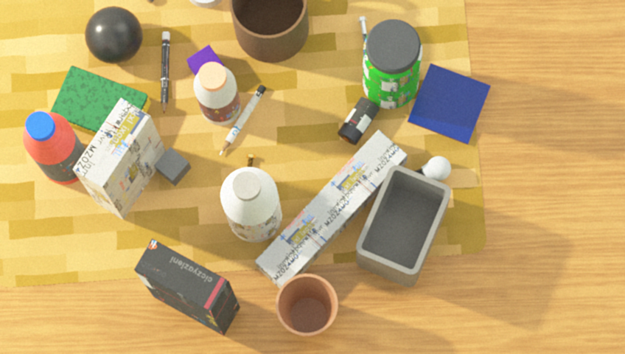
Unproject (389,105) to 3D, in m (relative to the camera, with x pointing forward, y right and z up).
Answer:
(1.936, 0.088, 0.081)

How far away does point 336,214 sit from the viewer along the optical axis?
1890 mm

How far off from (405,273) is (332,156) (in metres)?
0.189

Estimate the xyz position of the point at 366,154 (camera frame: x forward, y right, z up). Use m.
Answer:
(1.905, 0.061, 0.025)

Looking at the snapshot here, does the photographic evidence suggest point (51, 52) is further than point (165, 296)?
Yes

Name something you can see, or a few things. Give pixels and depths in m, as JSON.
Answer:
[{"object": "box", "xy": [188, 287], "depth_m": 1.732}, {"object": "pen", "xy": [243, 117], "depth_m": 1.948}]

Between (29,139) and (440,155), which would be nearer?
(29,139)

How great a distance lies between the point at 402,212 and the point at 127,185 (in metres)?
0.312

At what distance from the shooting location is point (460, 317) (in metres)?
1.898

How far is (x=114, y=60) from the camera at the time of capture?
1.934m

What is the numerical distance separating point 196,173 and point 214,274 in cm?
23.5

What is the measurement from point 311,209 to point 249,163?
0.322 ft

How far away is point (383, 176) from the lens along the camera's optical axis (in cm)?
189.8

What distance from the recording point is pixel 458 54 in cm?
196.8

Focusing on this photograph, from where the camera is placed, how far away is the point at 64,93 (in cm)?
193.4

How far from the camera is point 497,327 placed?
189.4 centimetres

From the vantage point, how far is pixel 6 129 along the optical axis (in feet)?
6.432
